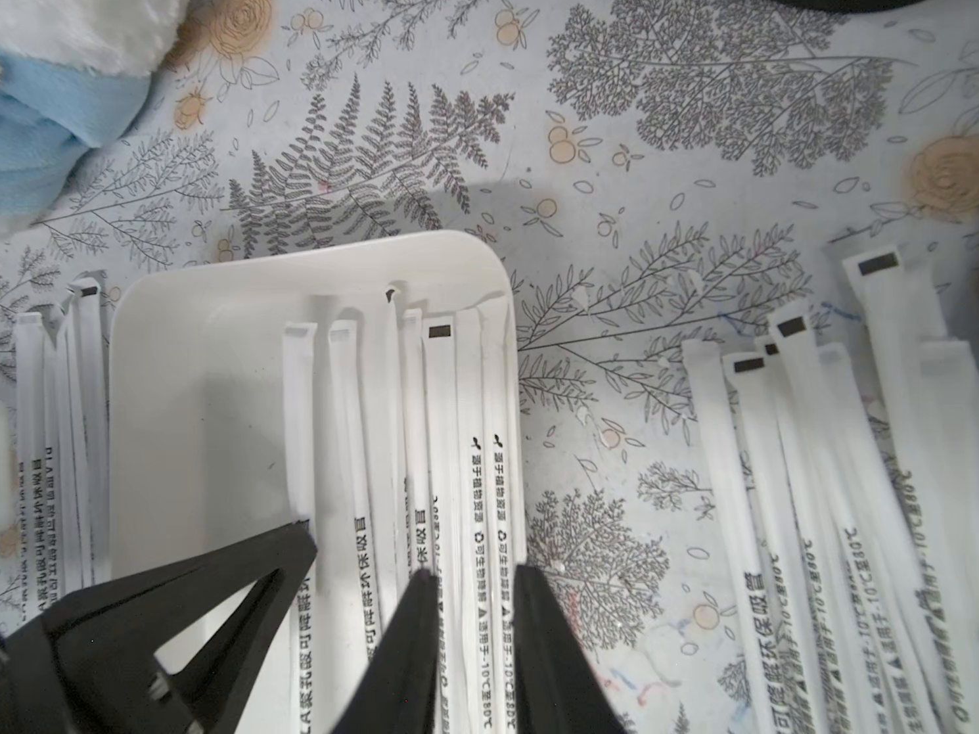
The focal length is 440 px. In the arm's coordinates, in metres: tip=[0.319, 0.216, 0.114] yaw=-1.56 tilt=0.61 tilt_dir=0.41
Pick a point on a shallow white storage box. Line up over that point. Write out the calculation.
Shallow white storage box: pixel (192, 369)
Where the gripper would land: (537, 490)
Gap right in the picture ≈ -0.178 m
Gap up in the picture ≈ 0.048 m
Picture right, in the arm's axes = (cos(yaw), sin(yaw)) = (cos(-1.56), sin(-1.56)) = (0.011, -1.000)
Picture up, in the arm's axes = (-sin(yaw), cos(yaw)) = (1.000, 0.011)
Move = gap right * picture right + gap up * picture up = -0.178 * (0.011, -1.000) + 0.048 * (1.000, 0.011) = (0.046, 0.179) m
New position = tip + move = (0.319, 0.216) + (0.046, 0.179) = (0.365, 0.395) m
Distance to move = sqrt(0.046^2 + 0.179^2) = 0.185 m
Lined up before moving (within 0.02 m)? 0.185 >= 0.02, so no
